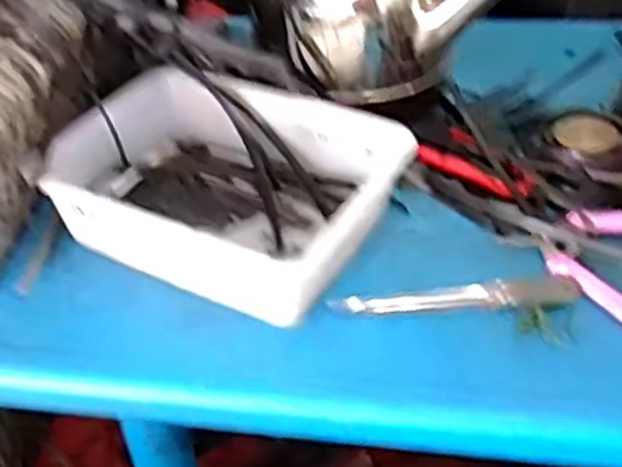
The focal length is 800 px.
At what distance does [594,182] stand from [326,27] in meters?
0.29

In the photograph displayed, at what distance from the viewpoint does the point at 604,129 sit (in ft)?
2.46

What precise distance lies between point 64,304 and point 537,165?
0.42 metres

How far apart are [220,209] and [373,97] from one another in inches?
8.08

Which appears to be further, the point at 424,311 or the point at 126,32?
the point at 126,32

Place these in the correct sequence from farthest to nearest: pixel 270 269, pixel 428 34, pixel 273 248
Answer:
pixel 428 34
pixel 273 248
pixel 270 269

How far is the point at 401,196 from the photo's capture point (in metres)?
0.72

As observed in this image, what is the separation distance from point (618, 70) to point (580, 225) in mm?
304

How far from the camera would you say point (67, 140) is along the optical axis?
2.222ft

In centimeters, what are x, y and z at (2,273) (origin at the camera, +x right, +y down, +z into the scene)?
(-26.1, 3.4, 66.0)

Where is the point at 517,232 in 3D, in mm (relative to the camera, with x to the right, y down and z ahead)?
(168, 0, 678)

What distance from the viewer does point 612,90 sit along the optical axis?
2.745 feet

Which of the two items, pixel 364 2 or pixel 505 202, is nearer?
pixel 505 202

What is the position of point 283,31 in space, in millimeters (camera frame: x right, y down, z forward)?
(-29, -202, 808)

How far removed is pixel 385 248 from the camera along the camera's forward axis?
26.76 inches

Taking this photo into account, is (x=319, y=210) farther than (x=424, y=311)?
Yes

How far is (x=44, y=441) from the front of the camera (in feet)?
3.48

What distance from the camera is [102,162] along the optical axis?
705mm

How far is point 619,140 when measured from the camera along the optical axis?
2.402 ft

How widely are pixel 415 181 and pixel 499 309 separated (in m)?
0.17

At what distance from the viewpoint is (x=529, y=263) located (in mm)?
651

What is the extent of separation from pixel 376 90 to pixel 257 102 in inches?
5.28

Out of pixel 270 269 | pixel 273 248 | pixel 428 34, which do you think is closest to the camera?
pixel 270 269
